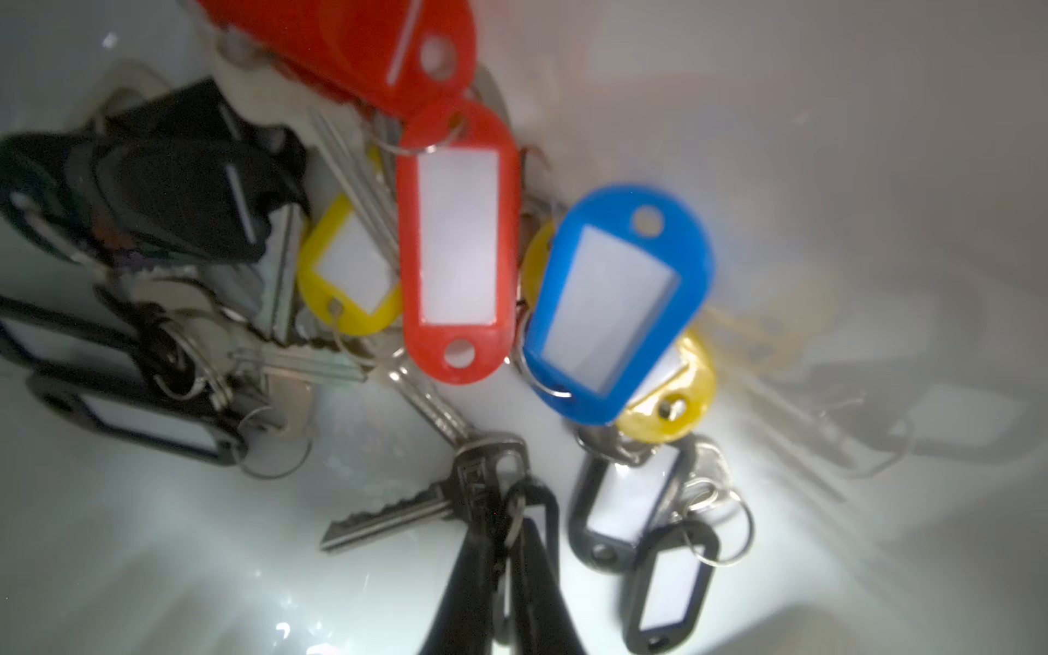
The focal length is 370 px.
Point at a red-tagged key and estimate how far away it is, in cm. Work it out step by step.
Location: (456, 185)
Edge pixels: (401, 243), (518, 239)
Apparent size = sqrt((518 - 401)^2 + (243 - 239)^2) = 117 px
True size ≈ 2.1 cm
Depth = focal length * true size / apparent size = 370 * 2.1 / 117 = 6.6 cm
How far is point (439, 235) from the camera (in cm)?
6.5
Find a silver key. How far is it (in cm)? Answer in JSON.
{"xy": [464, 496], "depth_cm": 9.1}
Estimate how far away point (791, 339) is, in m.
0.08
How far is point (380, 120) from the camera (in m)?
0.06
